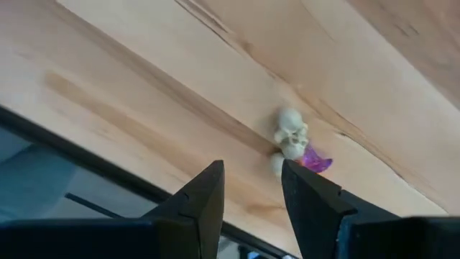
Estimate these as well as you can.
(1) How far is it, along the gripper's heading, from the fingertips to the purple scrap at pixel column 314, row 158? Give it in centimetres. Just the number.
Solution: 5.1
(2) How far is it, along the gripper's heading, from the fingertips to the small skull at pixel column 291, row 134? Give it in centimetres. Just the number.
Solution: 4.8
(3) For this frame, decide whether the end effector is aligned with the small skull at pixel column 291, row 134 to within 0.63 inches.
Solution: No.
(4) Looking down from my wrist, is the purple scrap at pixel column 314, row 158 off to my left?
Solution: No.
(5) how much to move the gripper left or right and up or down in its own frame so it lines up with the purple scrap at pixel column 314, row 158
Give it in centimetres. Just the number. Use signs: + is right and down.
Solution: 4.6, 2.1
